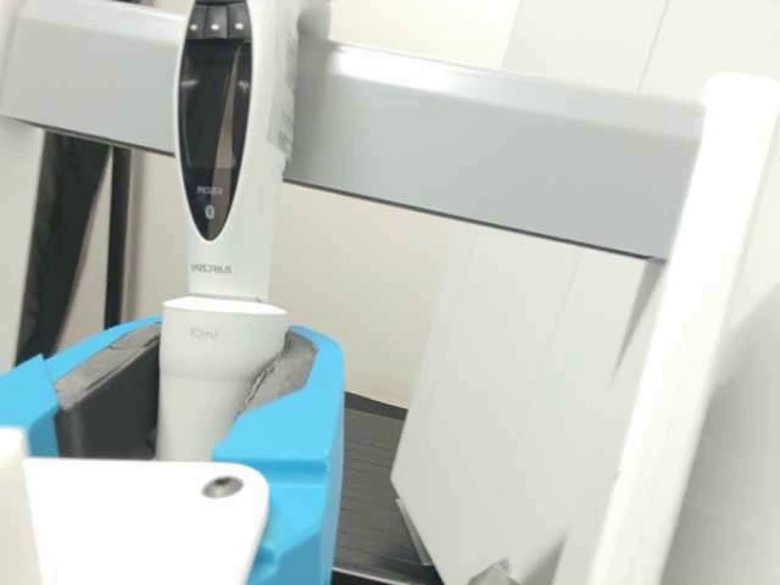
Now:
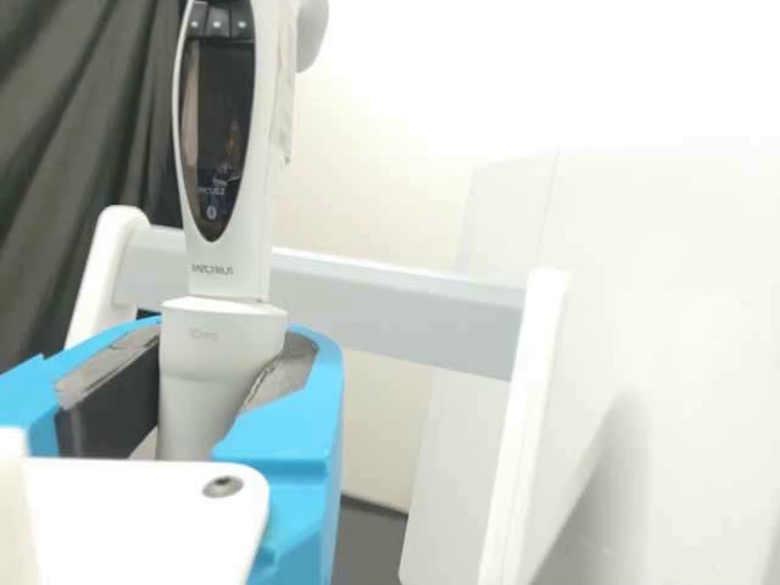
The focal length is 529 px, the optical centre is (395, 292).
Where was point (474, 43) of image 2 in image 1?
out of view
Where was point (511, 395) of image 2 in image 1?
[666, 280]
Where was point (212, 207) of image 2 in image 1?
moved
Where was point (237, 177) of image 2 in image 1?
moved
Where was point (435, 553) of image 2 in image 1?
[450, 463]
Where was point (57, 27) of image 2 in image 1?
out of view
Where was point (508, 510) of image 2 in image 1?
[654, 450]
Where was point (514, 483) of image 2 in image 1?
[667, 412]
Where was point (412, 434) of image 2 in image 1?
[400, 330]
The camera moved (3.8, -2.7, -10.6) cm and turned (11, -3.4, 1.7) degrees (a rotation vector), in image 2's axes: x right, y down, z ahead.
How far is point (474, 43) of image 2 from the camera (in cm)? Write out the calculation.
In image 1: out of view, so can't triangulate
Estimated depth: about 95.0 cm
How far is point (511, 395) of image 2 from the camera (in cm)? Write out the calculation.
In image 1: (666, 280)
Lens distortion: small
With the camera's turn undone = (666, 280) rotated by (-11, 3.4, -1.7) degrees = (712, 375)
Disparity in x = 712 - 511 = 201 px
Pixels from centre = 712 - 395 = 317 px
Depth = (focal length * move right - pixels from centre * move ahead) / disparity = (529 * 3.8 - 317 * (-10.6)) / 201 = (2010.2 - (-3360.2)) / 201 = 5370.4 / 201 = 26.7 cm
